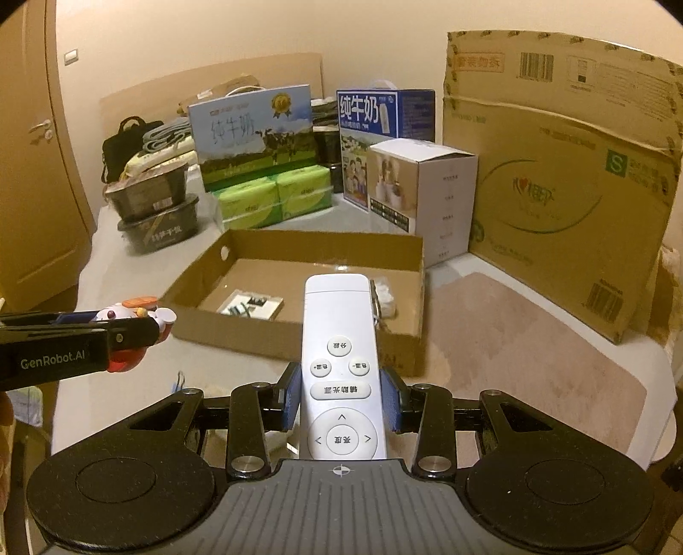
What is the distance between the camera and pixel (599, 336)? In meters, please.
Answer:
0.344
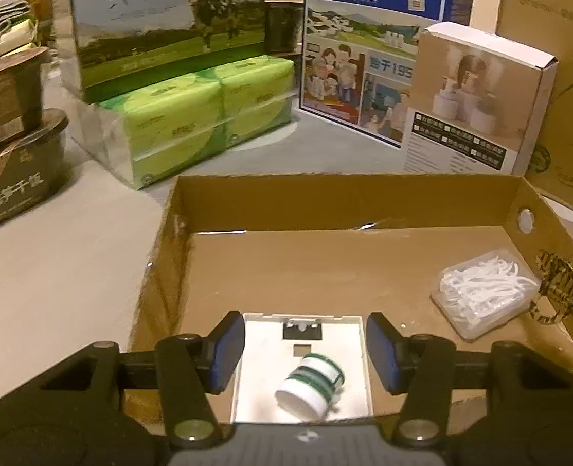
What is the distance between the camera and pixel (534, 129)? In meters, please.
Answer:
0.338
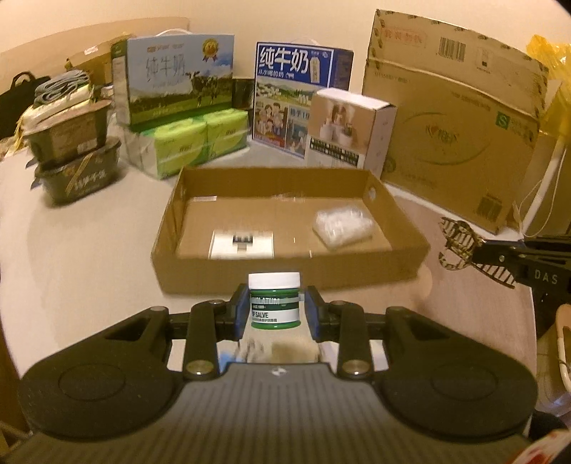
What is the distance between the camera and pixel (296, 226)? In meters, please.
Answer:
0.409
